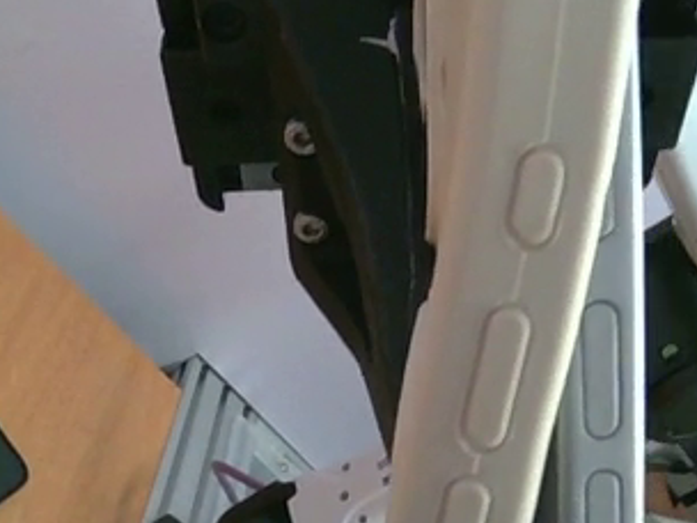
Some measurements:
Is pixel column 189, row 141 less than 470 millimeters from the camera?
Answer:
yes
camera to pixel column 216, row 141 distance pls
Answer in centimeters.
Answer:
18.8 centimeters
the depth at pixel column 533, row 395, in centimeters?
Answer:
6.9 centimeters
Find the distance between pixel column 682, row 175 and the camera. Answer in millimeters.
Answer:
337 millimeters
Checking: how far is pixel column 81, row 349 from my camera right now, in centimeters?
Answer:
70.3 centimeters
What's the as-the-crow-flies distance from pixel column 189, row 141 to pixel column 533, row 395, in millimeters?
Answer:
132 millimeters
